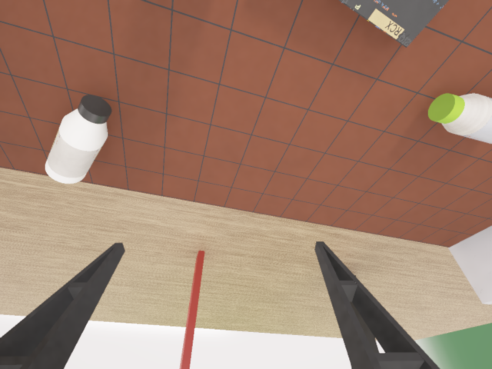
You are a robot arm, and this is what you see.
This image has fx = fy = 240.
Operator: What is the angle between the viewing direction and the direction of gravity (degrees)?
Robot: ~48°
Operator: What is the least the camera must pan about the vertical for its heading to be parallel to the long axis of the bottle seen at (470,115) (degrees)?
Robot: ~75°
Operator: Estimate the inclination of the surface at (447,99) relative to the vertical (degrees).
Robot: ~0°
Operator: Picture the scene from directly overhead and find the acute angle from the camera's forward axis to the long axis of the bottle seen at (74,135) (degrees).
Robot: ~42°
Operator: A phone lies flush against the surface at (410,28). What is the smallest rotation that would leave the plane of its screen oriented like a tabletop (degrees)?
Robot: ~0°
